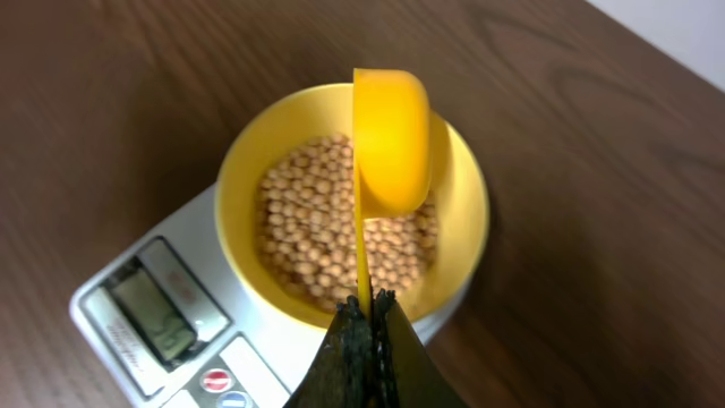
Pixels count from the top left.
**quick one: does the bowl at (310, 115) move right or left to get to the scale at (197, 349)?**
Left.

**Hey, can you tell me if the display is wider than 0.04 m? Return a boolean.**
False

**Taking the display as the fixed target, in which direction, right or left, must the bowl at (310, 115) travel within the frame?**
Left.

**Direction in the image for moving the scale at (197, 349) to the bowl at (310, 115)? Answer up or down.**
Up.

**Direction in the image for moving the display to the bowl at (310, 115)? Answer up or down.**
Up.

